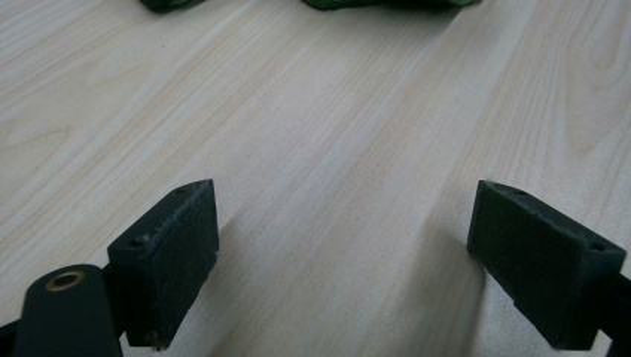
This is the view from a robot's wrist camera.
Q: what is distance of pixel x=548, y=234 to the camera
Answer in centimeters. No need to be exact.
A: 6 cm or so.
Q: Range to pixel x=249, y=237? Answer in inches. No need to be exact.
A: Its depth is about 4 in.
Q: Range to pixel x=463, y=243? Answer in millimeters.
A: It's roughly 104 mm from the lens.
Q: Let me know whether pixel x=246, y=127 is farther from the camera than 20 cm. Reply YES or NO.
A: NO
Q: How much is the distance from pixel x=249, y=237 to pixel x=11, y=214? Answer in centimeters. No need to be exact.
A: Best guess: 8 cm.
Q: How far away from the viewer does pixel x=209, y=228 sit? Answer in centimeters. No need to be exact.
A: It's 8 cm away.
